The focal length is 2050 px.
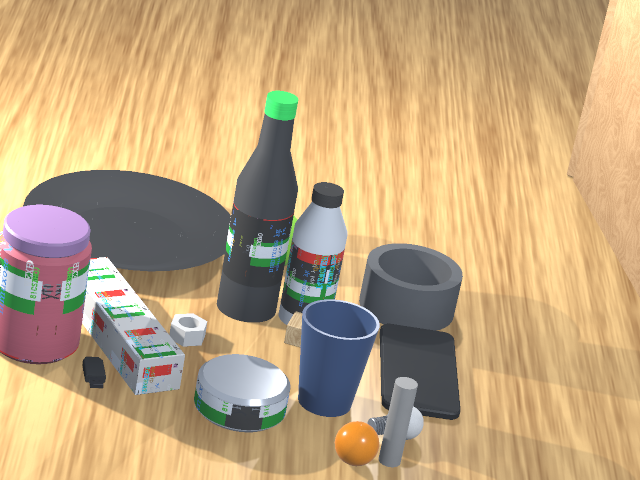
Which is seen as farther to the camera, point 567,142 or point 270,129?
point 567,142

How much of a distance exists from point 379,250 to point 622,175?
346mm

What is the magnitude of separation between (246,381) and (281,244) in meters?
0.19

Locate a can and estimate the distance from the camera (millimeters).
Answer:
[242, 393], 1834 millimeters

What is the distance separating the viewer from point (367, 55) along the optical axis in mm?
2694

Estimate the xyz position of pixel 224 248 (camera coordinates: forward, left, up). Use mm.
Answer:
(2099, 98, -9)

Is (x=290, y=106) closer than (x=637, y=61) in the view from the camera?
Yes

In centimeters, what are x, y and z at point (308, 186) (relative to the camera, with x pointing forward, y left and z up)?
(231.5, 1.3, 6.0)

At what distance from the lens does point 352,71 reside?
2637 mm

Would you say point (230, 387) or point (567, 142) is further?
point (567, 142)

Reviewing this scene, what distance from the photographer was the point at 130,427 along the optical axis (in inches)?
71.62

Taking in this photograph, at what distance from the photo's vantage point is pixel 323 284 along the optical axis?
2.00 meters

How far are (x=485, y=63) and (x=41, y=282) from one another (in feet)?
3.46

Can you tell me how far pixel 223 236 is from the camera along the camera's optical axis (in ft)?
6.99

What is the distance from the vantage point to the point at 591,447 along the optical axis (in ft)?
6.30

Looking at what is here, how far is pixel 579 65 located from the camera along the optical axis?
279.1 cm

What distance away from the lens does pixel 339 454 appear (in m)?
1.81

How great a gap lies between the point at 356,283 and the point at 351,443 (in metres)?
0.35
